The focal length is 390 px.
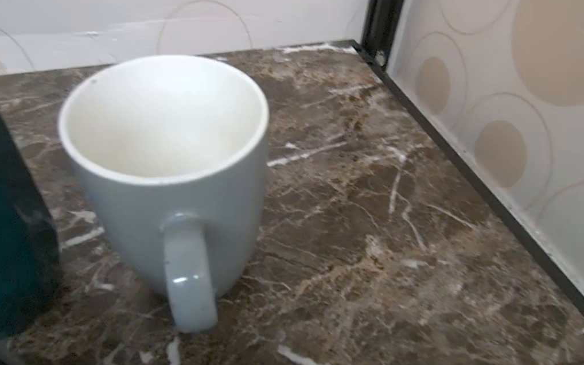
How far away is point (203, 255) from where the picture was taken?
0.126 m

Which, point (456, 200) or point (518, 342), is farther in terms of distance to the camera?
point (456, 200)

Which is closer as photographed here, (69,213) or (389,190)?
(69,213)

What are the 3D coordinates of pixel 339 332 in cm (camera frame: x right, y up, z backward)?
(2.6, -7.7, -20.5)

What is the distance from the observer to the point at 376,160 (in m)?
0.307

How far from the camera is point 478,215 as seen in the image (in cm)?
27.4

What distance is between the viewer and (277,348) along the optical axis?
196 mm

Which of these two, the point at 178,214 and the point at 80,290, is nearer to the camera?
the point at 178,214

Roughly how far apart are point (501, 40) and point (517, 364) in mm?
256

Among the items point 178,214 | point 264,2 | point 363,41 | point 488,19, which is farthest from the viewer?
point 363,41

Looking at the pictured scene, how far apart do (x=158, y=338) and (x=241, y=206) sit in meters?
0.092

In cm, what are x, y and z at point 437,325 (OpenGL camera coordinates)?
(8.2, -7.6, -21.2)

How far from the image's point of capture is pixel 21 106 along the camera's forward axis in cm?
32.0

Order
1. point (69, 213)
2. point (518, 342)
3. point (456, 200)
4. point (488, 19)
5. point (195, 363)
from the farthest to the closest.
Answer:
point (488, 19) > point (456, 200) > point (69, 213) > point (518, 342) > point (195, 363)

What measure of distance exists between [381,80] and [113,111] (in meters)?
0.297

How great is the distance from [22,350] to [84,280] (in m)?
0.043

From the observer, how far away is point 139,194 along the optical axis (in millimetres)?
129

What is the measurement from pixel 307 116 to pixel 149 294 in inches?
7.66

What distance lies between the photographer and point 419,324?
0.694 feet

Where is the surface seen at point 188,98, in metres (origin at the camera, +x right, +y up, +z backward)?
(-0.048, 0.035, -0.180)

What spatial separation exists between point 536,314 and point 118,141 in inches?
9.52

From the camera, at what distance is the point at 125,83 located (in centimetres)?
17.1

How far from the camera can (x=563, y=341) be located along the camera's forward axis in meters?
0.211
